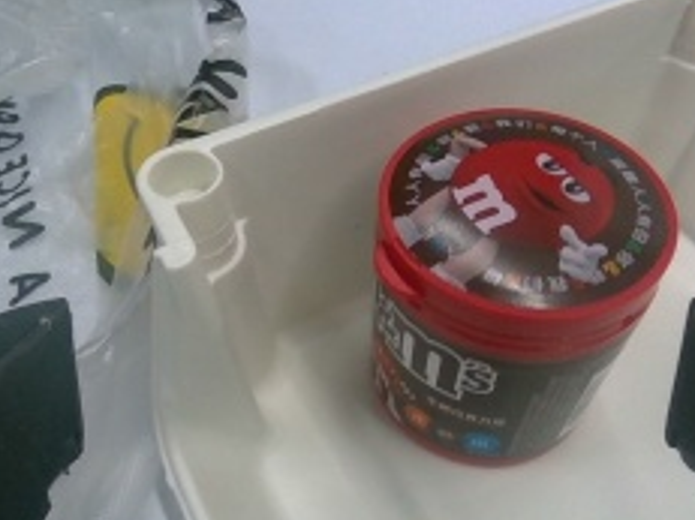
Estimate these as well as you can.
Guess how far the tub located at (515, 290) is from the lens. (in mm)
approx. 130 mm
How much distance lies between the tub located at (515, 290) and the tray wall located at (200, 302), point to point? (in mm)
approx. 64 mm
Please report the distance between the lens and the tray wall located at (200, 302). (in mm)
approx. 135 mm
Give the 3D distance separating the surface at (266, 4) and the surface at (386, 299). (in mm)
approx. 245 mm
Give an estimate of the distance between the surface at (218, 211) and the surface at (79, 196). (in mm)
approx. 118 mm
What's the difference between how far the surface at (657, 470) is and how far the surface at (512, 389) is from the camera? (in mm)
approx. 36 mm
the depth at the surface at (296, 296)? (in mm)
approx. 198 mm
